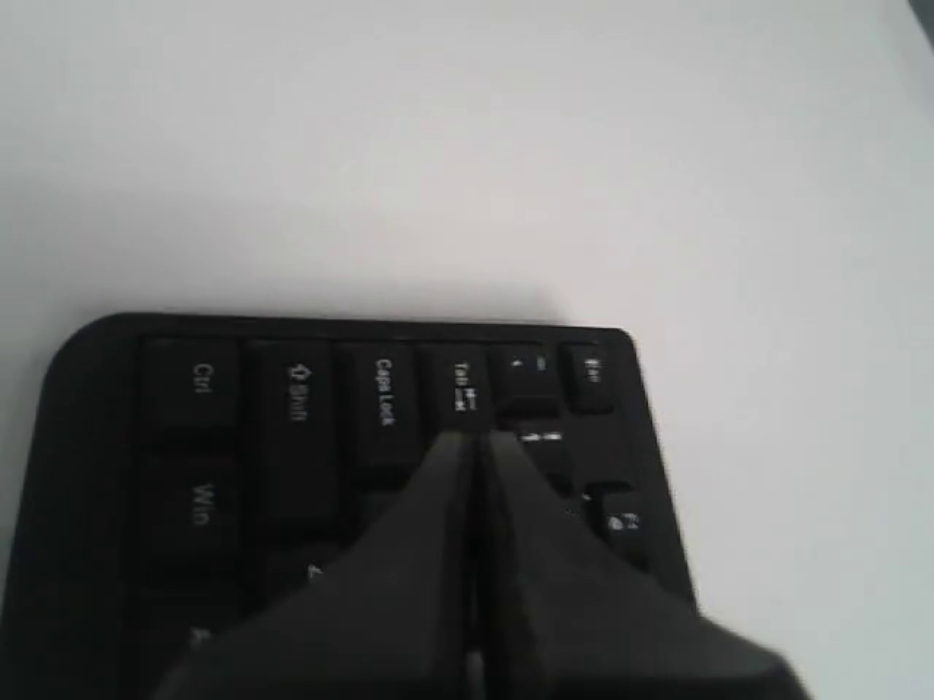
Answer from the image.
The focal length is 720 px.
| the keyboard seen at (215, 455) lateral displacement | 4.9 cm to the left |
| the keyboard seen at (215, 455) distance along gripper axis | 1.9 cm |
